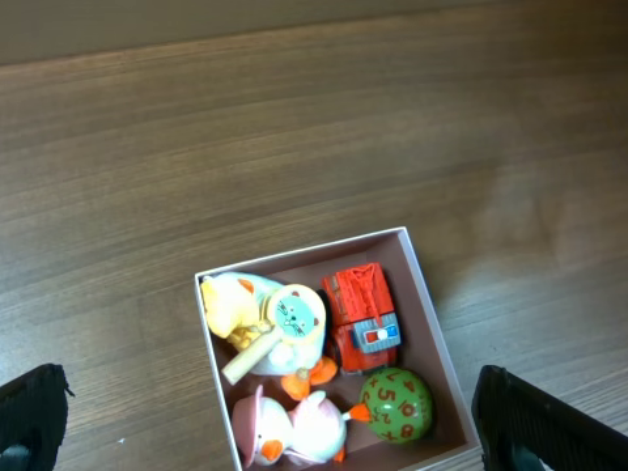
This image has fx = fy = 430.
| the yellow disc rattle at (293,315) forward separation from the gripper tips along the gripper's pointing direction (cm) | 22 |
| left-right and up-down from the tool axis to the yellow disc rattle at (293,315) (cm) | right 2 and down 14 |
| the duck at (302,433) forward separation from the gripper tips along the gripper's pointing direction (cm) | 18 |
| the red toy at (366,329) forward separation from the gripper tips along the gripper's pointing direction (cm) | 23 |
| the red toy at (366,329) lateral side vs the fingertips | right |
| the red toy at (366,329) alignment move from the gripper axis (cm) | right 8 and down 16 |
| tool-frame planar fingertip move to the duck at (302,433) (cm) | right 2 and down 23 |
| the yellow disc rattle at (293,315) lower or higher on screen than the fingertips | higher |
